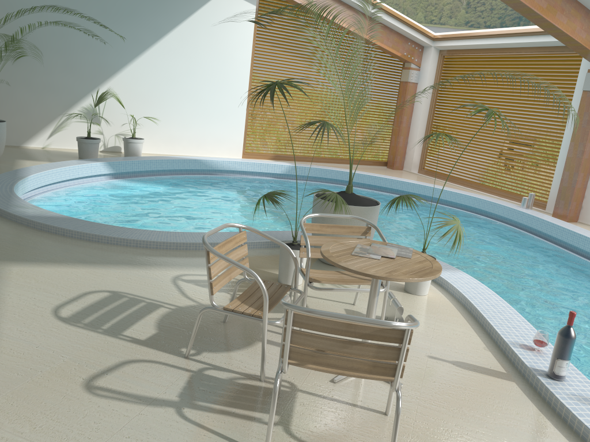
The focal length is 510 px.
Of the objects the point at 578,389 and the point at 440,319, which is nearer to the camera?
the point at 578,389

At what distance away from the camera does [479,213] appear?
32.4ft

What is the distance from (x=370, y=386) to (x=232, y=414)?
2.78 ft

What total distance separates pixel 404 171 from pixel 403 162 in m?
0.31

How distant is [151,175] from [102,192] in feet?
6.10

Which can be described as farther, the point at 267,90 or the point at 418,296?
the point at 418,296

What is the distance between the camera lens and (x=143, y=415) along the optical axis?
2.45 metres

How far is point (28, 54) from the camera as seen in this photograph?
9.26 metres

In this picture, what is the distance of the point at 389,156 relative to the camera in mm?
13202

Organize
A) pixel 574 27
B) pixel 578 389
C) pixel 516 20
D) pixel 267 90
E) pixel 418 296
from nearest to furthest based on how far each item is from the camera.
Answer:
1. pixel 578 389
2. pixel 267 90
3. pixel 418 296
4. pixel 574 27
5. pixel 516 20

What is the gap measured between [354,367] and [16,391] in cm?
167

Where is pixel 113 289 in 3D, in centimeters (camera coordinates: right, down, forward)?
(-136, 51, 384)

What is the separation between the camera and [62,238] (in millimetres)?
4819

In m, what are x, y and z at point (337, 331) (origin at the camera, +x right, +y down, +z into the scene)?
(0.18, 0.47, 2.17)

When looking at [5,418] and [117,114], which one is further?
[117,114]

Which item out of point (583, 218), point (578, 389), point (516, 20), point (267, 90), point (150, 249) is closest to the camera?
point (578, 389)

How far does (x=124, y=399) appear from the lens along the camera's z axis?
8.39ft

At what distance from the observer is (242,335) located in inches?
132

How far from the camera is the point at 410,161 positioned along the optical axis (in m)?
12.9

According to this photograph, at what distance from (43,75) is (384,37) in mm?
7355

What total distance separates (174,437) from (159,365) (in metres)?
0.62

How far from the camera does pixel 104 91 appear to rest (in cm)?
997

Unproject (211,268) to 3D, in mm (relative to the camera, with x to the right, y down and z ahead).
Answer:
(-468, 265, 2854)
